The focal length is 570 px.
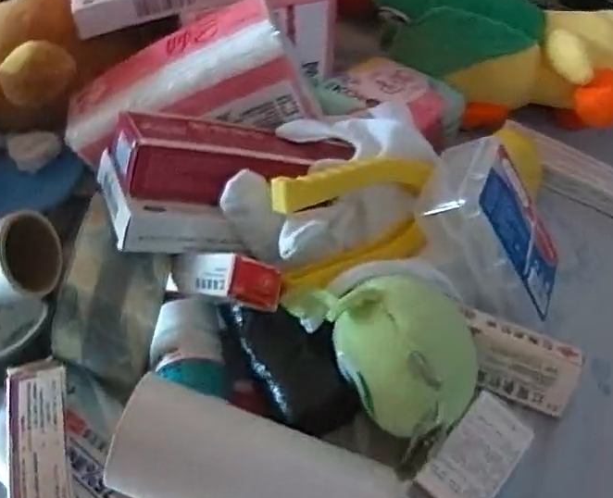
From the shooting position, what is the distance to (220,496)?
0.568 ft

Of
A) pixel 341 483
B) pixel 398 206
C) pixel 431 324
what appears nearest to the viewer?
pixel 341 483

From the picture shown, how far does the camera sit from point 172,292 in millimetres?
245

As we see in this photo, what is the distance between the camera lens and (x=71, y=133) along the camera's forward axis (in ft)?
0.887

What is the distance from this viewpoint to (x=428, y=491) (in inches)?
7.41

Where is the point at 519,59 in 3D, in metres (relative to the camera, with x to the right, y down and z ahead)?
(0.128, -0.123, 0.325)

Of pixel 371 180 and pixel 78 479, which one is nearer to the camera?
pixel 78 479

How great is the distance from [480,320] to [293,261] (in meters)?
0.086

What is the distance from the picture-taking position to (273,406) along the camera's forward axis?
22.9 cm

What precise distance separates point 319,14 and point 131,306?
0.623ft

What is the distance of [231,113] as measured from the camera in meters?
0.271

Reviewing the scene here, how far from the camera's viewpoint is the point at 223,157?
0.234 metres

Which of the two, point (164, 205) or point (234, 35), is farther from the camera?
point (234, 35)

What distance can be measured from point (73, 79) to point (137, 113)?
0.060m

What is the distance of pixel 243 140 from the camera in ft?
0.829

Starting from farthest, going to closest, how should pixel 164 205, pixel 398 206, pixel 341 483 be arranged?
pixel 398 206, pixel 164 205, pixel 341 483

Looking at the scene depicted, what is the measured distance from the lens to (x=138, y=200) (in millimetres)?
225

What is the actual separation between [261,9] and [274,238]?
0.115 metres

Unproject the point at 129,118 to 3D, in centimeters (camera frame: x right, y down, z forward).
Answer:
(-7.6, -5.9, 23.7)

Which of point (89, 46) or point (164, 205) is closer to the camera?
point (164, 205)

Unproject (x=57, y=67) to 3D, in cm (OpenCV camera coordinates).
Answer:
(-12.1, -9.5, 25.6)

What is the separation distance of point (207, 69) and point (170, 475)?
0.585 ft

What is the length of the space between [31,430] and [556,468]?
22.6 centimetres
